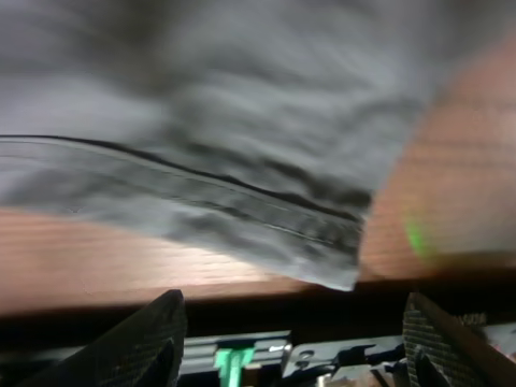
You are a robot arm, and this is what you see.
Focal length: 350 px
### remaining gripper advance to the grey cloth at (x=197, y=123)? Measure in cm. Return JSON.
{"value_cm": 2.9}

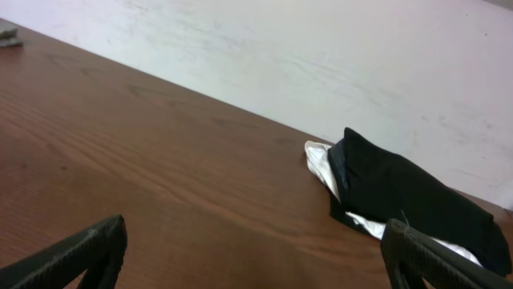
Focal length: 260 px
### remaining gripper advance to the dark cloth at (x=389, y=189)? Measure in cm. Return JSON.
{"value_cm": 25.6}

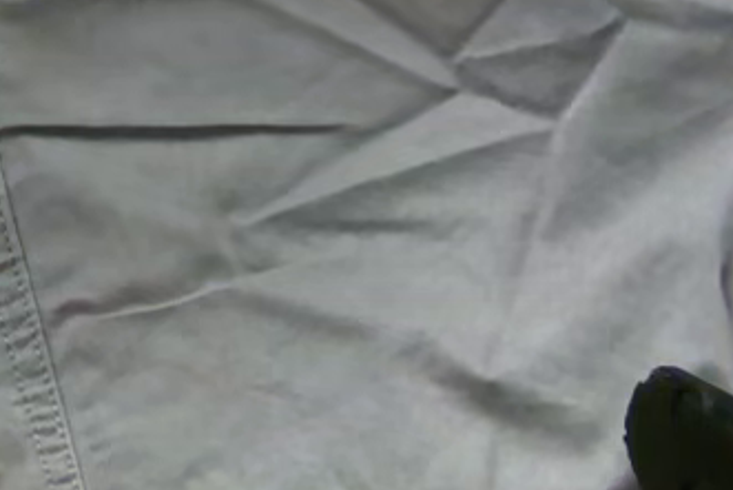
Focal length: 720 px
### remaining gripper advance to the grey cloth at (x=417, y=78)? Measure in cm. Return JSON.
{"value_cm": 10.7}

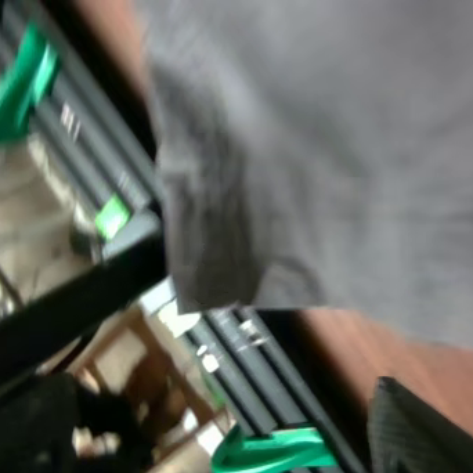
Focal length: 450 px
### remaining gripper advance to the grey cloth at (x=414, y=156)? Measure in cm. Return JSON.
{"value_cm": 8.5}

